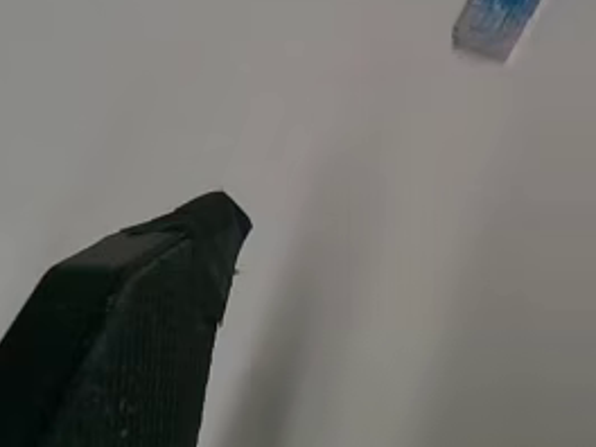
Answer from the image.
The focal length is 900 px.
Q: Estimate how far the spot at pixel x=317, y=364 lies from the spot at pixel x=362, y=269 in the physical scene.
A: 2cm
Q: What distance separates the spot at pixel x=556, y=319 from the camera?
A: 14cm
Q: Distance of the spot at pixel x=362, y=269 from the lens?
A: 16cm
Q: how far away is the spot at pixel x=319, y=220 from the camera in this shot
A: 17cm
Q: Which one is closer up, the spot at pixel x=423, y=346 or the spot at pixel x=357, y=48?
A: the spot at pixel x=423, y=346
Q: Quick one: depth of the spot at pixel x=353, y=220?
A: 16cm
